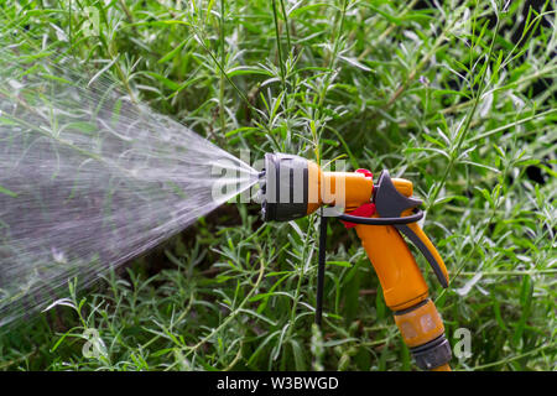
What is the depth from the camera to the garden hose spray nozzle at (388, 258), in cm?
133.2
